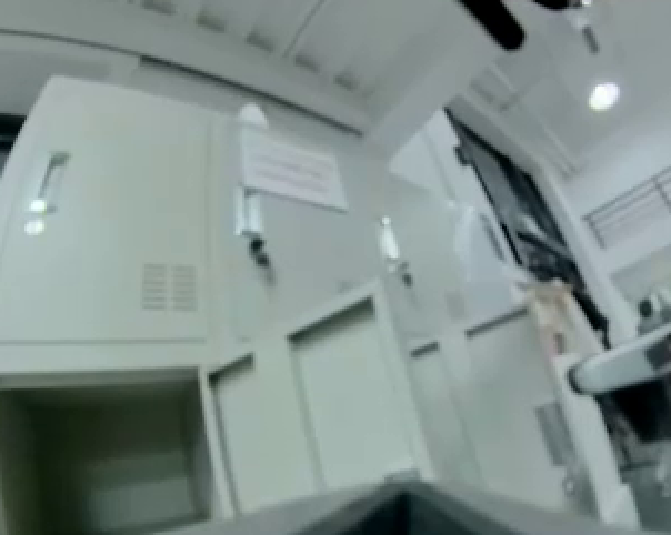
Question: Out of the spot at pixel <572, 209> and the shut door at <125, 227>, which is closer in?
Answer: the shut door at <125, 227>

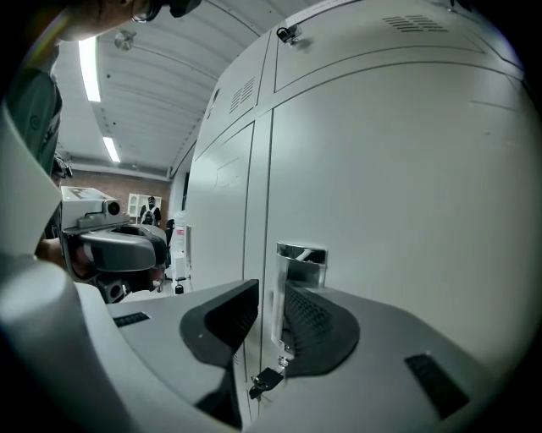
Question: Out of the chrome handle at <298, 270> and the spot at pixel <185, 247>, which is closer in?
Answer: the chrome handle at <298, 270>

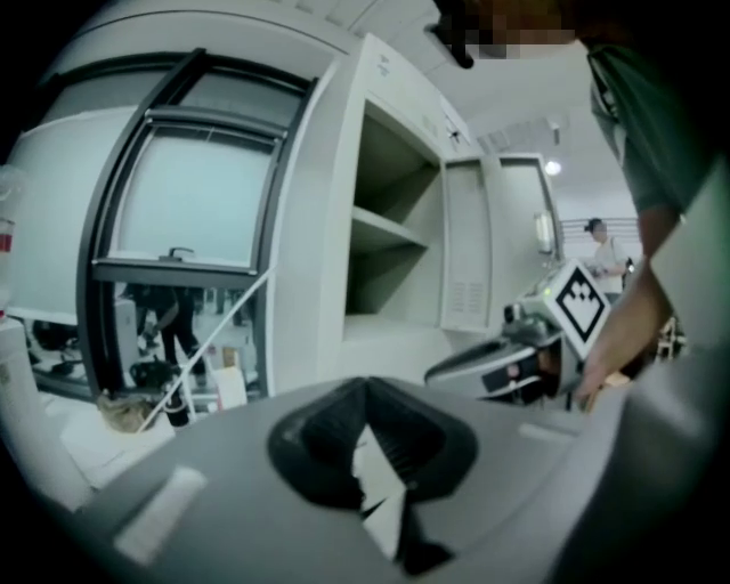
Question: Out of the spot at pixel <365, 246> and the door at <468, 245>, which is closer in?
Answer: the door at <468, 245>

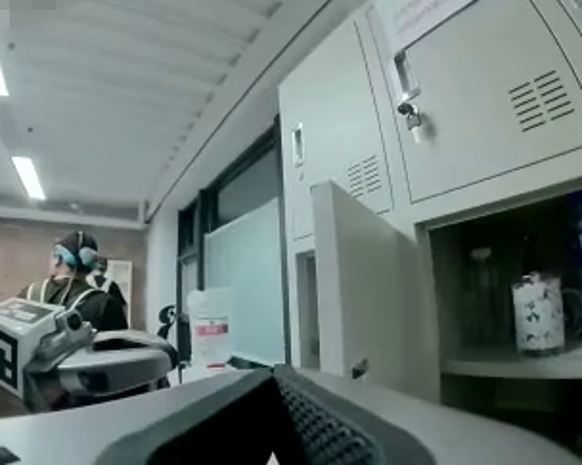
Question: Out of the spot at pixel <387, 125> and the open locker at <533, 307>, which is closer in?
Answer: the open locker at <533, 307>

